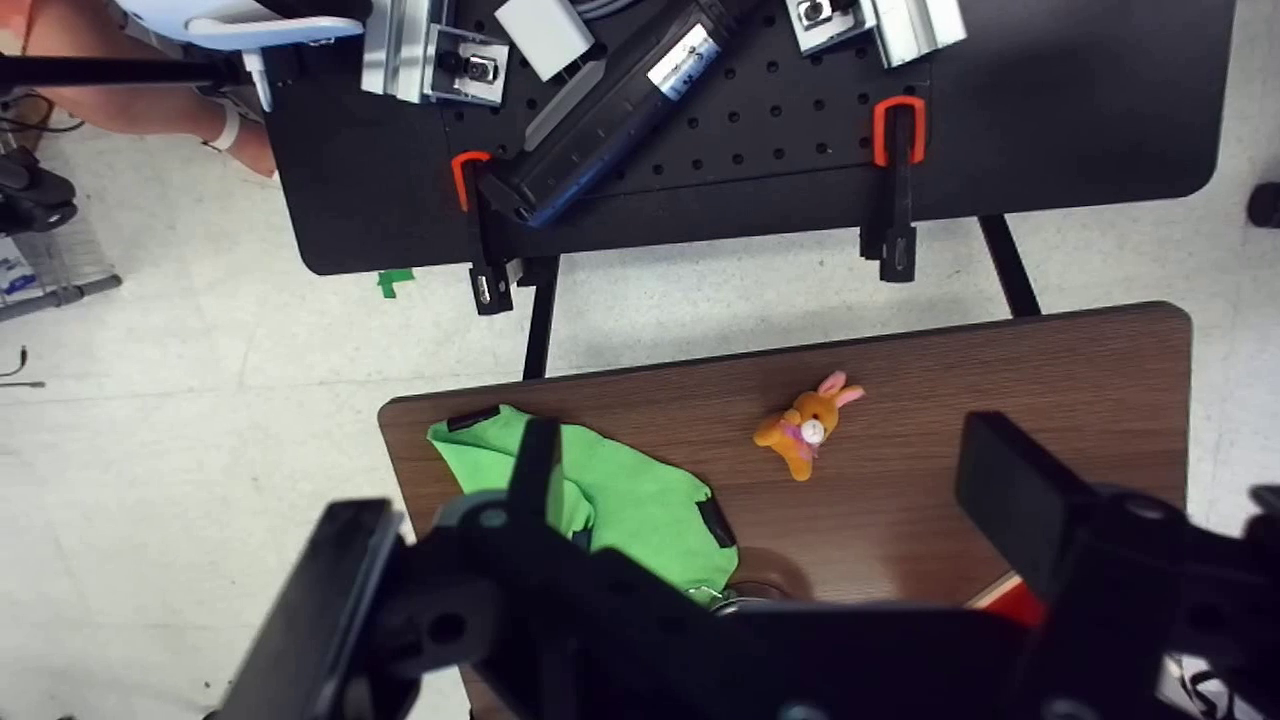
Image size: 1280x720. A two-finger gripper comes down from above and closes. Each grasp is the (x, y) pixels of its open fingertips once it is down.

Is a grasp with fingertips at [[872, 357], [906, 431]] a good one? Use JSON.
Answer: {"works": false, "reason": "misses"}

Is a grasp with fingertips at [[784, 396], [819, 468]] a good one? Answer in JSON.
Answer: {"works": true}

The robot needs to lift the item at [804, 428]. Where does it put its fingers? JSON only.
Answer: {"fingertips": [[781, 392], [835, 434]]}

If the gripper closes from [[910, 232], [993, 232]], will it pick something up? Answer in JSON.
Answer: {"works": false, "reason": "finger_hits_object"}

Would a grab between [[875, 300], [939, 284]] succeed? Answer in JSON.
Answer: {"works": false, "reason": "slips"}

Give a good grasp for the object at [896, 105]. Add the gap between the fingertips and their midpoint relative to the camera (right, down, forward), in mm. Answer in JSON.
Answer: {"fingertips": [[868, 193], [921, 188]], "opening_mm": 35, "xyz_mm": [180, -122, 519]}

